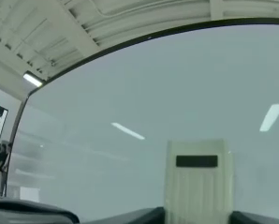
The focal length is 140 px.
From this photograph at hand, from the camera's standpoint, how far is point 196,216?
79 millimetres

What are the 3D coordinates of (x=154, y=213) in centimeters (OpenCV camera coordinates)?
(0.6, 7.4, 9.0)

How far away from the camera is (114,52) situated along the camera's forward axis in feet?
1.046

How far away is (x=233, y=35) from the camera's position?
0.180 meters

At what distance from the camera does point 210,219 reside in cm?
7.3

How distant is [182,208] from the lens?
0.086m

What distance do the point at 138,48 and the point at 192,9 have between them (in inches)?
54.33

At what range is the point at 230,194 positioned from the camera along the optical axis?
0.243 ft

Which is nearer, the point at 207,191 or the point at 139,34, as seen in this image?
the point at 207,191

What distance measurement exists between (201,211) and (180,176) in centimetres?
3.1

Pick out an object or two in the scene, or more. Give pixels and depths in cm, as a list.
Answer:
- eraser [198, 198]: 8.4 cm

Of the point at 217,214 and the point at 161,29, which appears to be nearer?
the point at 217,214

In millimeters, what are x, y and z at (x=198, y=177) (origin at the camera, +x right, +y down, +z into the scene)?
(40, 48, 89)

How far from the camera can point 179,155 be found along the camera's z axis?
10.2cm

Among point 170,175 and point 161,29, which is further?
point 161,29

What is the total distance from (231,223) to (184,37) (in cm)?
26.9

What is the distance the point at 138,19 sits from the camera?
1.508 metres

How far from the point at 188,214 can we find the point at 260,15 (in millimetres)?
1738
